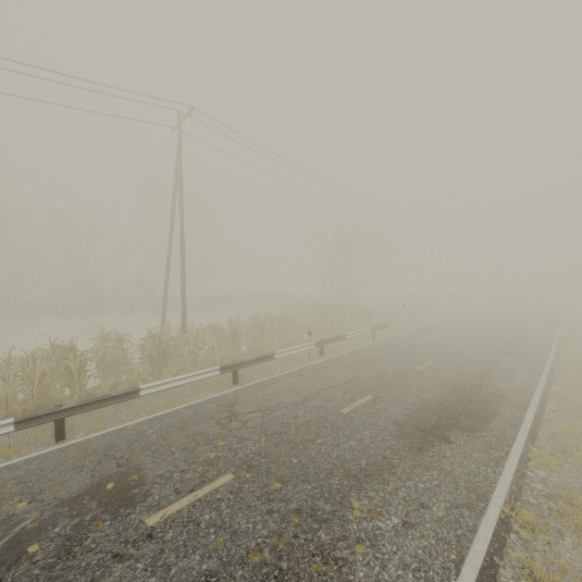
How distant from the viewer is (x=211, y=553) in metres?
4.00

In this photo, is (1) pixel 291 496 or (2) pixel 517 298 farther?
(2) pixel 517 298

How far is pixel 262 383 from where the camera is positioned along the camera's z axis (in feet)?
33.9

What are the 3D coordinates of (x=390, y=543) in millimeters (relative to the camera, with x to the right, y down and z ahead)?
(1428, 3655, 4235)

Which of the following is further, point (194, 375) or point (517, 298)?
point (517, 298)

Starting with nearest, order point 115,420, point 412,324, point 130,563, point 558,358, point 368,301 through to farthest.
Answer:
point 130,563 → point 115,420 → point 558,358 → point 412,324 → point 368,301

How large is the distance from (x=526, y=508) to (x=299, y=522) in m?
4.03

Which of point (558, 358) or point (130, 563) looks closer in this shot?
point (130, 563)

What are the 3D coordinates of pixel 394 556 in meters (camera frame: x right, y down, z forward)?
(1.43, 3.68, 4.05)

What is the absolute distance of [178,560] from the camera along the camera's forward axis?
3.90 metres

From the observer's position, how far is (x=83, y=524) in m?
4.44

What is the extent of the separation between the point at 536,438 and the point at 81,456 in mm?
10498

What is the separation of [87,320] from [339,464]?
26890 millimetres

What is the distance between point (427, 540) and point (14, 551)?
19.0 feet

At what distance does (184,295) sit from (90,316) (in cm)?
1708

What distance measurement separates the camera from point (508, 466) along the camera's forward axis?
6.04 m

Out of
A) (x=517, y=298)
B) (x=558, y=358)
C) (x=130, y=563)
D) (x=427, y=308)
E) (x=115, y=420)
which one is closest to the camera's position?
(x=130, y=563)

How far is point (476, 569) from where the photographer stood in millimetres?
3942

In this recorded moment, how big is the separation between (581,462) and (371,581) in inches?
237

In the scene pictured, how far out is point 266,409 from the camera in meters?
8.23

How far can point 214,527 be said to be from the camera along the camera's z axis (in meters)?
4.40

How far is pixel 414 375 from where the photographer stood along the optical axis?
10955 millimetres
